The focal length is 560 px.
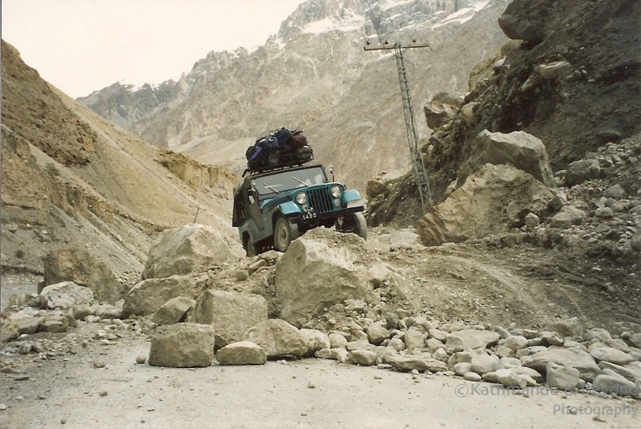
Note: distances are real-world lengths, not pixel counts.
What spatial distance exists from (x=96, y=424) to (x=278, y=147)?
22.6ft

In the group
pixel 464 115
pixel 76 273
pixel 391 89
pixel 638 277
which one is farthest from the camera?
pixel 391 89

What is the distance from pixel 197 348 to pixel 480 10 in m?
29.1

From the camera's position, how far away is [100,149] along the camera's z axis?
32.5 meters

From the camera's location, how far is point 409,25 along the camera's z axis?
811 inches

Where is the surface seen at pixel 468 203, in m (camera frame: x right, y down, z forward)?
(2.45, -0.19, 9.23)

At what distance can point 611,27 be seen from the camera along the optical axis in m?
12.0

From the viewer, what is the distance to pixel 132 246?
66.7 feet

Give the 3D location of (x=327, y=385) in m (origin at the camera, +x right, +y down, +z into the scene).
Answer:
(0.05, 1.19, 3.89)

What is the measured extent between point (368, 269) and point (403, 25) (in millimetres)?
13682

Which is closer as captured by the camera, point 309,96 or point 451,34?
point 451,34

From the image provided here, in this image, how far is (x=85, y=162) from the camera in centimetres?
2961

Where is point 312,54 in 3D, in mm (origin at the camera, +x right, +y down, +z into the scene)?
(-289, -5754, 20078)

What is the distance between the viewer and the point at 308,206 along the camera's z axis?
8.12m

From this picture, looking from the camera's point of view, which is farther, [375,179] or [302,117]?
[302,117]

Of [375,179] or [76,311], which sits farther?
[375,179]

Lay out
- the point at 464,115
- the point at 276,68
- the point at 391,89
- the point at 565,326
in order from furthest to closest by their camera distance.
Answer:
the point at 391,89 → the point at 276,68 → the point at 464,115 → the point at 565,326

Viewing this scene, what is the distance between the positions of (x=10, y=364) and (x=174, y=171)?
3886 cm

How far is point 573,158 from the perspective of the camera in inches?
413

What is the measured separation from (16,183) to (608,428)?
47.7ft

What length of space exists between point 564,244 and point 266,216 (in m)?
4.25

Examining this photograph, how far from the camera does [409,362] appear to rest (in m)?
4.31

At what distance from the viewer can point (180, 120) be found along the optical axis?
64.6 metres
